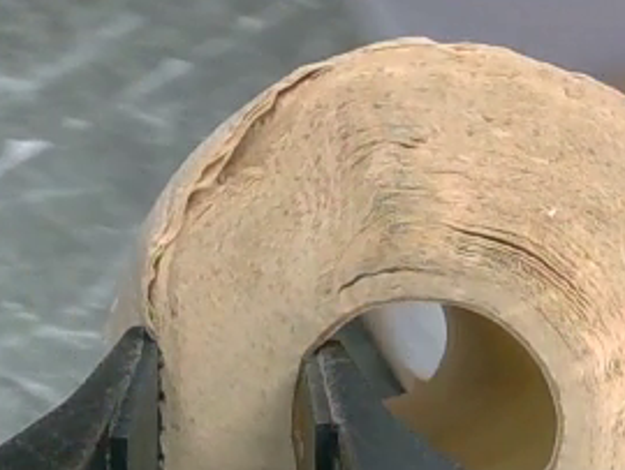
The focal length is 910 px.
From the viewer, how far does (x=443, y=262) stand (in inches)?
5.41

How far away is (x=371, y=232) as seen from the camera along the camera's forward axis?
136 millimetres

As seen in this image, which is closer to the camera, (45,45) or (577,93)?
(577,93)

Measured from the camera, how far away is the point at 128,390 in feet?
0.36

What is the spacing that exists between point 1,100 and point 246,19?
0.19m

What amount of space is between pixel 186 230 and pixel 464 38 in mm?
570

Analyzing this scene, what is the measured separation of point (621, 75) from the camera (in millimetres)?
582

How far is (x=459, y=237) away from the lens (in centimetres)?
13.8

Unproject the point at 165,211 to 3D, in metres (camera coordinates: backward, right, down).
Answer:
(-0.135, -0.022, -0.003)

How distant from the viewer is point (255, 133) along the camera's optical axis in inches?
5.32

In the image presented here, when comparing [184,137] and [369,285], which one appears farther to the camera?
[184,137]

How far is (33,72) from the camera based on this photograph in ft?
1.76

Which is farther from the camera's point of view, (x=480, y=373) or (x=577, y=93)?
(x=480, y=373)

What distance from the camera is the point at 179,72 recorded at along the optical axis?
594 millimetres

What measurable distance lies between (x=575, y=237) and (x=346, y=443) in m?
0.06

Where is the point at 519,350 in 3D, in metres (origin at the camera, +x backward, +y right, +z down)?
(-0.147, 0.033, 0.019)

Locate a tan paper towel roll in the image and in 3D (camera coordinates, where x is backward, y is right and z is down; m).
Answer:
[519,248], at (-0.138, 0.031, 0.002)

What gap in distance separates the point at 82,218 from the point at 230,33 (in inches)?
6.91
